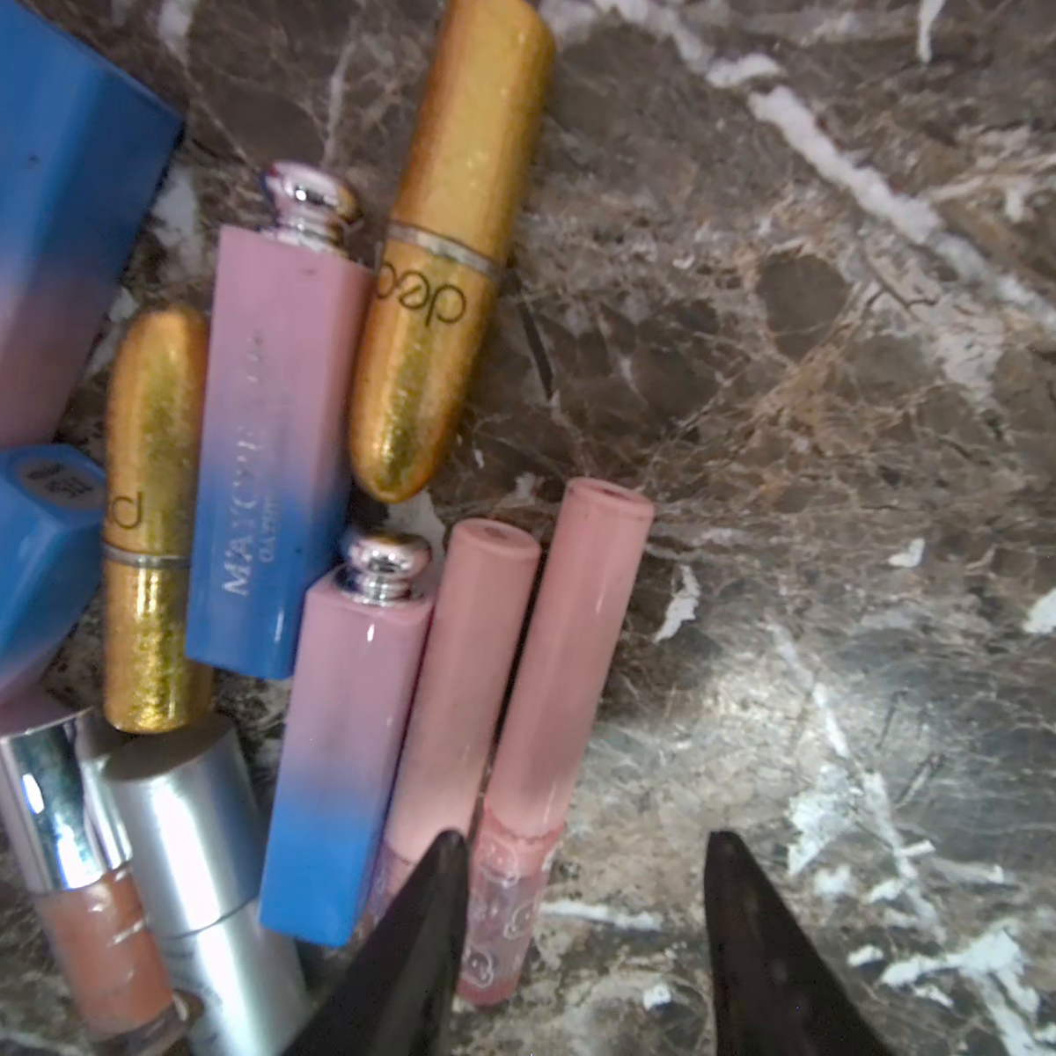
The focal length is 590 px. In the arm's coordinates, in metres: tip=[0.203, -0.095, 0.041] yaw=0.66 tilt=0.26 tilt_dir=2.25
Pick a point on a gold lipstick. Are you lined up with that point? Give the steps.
Gold lipstick: pixel (479, 119)
Going straight down, the gripper lands at: (588, 774)
Gap right in the picture ≈ -0.017 m
Gap up in the picture ≈ 0.107 m
Picture right, in the arm's axes = (cos(yaw), sin(yaw)) = (cos(0.66), sin(0.66)) = (0.790, 0.613)
Picture up, in the arm's axes = (-sin(yaw), cos(yaw)) = (-0.613, 0.790)
Move = gap right · picture right + gap up · picture up = -0.017 · (0.790, 0.613) + 0.107 · (-0.613, 0.790) = (-0.079, 0.074) m
Goal = tip + move = (0.203, -0.095) + (-0.079, 0.074) = (0.124, -0.021) m
Distance to move = √((-0.079)² + 0.074²) = 0.108 m
Lined up (within 0.02 m)? 0.108 ≥ 0.02, so no
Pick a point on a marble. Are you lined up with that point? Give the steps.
Marble: pixel (954, 295)
Going straight down, the gripper lands at: (588, 774)
Gap right in the picture ≈ 0.066 m
Gap up in the picture ≈ 0.085 m
Picture right, in the arm's axes = (cos(yaw), sin(yaw)) = (cos(0.66), sin(0.66)) = (0.790, 0.613)
Picture up, in the arm's axes = (-sin(yaw), cos(yaw)) = (-0.613, 0.790)
Move = gap right · picture right + gap up · picture up = 0.066 · (0.790, 0.613) + 0.085 · (-0.613, 0.790) = (0.000, 0.108) m
Goal = tip + move = (0.203, -0.095) + (0.000, 0.108) = (0.203, 0.013) m
Distance to move = √(0.000² + 0.108²) = 0.108 m
Lined up (within 0.02 m)? 0.108 ≥ 0.02, so no
